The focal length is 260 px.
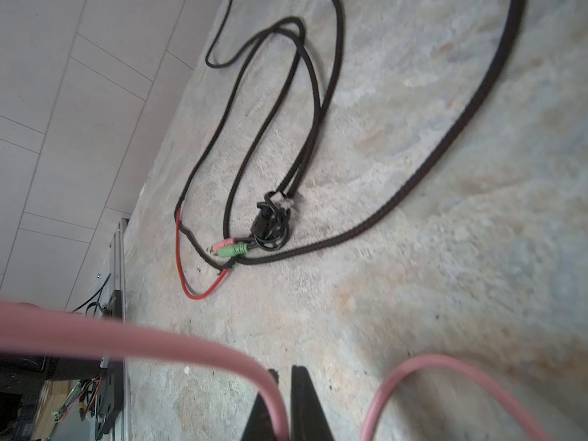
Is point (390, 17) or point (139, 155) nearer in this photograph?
point (390, 17)

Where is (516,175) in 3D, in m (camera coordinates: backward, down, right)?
(-0.098, -0.015, 0.080)

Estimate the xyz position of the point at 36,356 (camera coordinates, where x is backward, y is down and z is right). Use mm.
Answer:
(-283, 150, -306)

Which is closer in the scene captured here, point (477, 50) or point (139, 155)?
point (477, 50)

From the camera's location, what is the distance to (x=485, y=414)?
0.083 meters

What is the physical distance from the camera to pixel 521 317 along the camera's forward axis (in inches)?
3.35

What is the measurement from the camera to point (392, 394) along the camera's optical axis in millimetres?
103

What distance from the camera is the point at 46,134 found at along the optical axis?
18.25 inches

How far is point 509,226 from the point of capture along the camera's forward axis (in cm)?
9.5

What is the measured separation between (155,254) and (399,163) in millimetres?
345

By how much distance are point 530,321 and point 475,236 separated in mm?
30

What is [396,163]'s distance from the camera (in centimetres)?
13.3

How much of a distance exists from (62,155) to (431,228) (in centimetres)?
64.1

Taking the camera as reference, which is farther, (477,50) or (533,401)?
(477,50)

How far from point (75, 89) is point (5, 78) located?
8.8 cm

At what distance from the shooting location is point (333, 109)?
17.8cm

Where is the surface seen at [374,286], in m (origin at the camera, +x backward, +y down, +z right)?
(-0.122, 0.030, 0.038)

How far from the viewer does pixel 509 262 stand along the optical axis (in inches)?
3.60

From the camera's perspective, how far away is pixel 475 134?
112mm

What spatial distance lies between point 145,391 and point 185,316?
103 millimetres

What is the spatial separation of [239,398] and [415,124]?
184mm

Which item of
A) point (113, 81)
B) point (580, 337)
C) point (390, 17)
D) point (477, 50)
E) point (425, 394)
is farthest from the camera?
point (113, 81)

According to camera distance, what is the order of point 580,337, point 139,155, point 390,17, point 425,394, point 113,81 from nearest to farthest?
1. point 580,337
2. point 425,394
3. point 390,17
4. point 113,81
5. point 139,155
